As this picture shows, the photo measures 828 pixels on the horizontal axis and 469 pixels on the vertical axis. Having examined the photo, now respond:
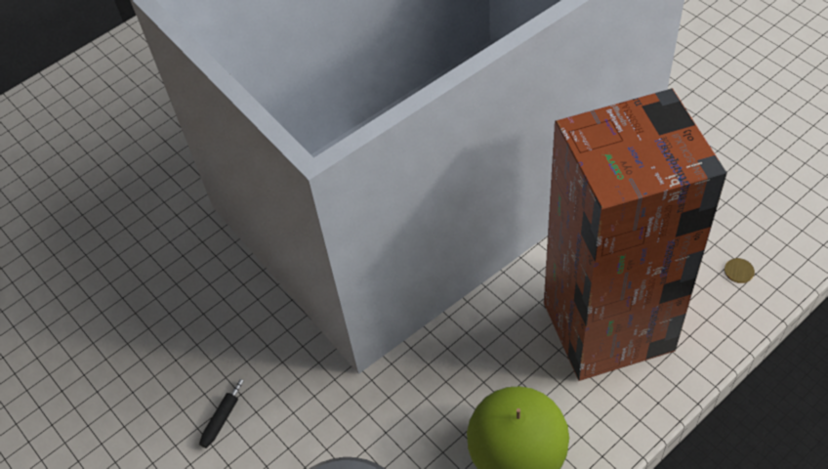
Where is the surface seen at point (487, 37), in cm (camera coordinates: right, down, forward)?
(6.6, -17.6, 87.5)

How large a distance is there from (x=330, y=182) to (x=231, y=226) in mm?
262

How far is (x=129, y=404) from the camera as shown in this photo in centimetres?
69.8

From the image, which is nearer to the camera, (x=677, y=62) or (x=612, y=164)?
(x=612, y=164)

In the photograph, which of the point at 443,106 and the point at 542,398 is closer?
the point at 443,106

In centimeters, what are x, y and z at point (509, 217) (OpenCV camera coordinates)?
(6.8, -1.2, 69.6)

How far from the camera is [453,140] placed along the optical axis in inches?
23.09

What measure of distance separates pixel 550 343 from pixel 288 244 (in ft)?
0.659

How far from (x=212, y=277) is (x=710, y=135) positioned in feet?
1.366

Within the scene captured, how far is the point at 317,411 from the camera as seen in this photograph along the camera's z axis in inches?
26.91

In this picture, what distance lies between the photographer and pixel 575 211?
57.0cm

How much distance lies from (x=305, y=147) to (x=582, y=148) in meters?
0.320

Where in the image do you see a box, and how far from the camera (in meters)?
[627,230], 0.545 meters

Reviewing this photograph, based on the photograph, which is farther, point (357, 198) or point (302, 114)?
point (302, 114)

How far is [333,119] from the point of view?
2.653ft

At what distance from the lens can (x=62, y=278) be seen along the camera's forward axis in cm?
76.7

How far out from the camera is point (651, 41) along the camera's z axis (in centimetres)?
66.8

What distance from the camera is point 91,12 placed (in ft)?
6.110
